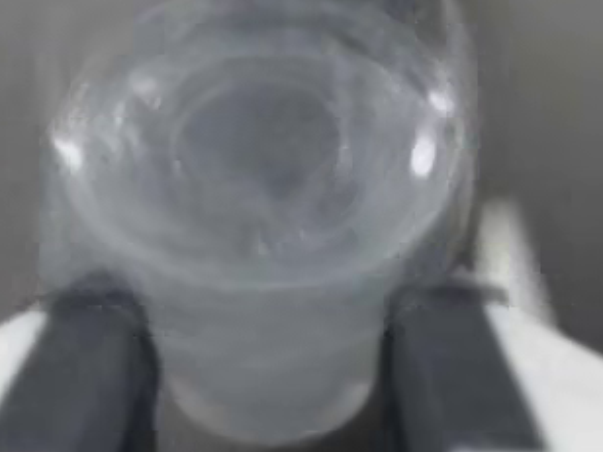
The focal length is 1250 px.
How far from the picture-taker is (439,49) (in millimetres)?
363

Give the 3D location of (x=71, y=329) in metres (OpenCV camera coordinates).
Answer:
(-0.018, 0.008, 0.094)

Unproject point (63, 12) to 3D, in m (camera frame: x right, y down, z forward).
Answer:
(-0.072, -0.065, 0.380)

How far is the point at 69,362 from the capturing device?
3.47 inches

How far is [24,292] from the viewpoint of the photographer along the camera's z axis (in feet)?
0.933

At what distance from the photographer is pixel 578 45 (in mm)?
365

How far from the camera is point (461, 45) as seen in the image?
0.365m

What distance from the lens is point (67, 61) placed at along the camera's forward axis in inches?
14.13

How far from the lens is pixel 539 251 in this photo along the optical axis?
11.63 inches

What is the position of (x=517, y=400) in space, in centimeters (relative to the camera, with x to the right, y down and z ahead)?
(1.4, 1.1, 8.0)

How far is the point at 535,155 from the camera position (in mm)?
324

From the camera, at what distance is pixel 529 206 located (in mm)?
308
